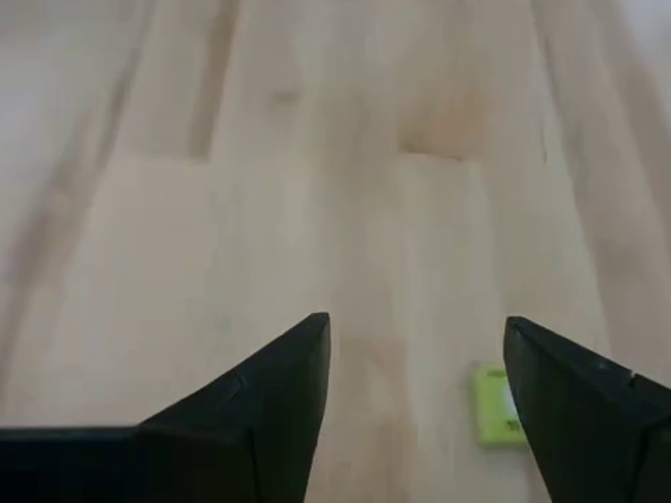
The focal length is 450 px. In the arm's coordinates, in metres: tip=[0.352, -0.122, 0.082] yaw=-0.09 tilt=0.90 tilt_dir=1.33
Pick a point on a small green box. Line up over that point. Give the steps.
Small green box: at (494, 405)
Where the gripper would land: (369, 401)
Gap right in the image ~ 0.043 m
Gap up in the image ~ -0.003 m
Image right, in the arm's axes = (cos(yaw), sin(yaw)) = (cos(-0.09), sin(-0.09)) = (0.996, -0.090)
Image up, in the arm's axes = (-sin(yaw), cos(yaw)) = (0.090, 0.996)
Move = gap right * image right + gap up * image up = 0.043 * (0.996, -0.090) + (-0.003) * (0.090, 0.996) = (0.043, -0.007) m
Goal = tip + move = (0.352, -0.122) + (0.043, -0.007) = (0.395, -0.129) m
Distance to move = sqrt(0.043**2 + (-0.007)**2) = 0.044 m
Lined up before moving (within 0.02 m)? 0.044 >= 0.02, so no
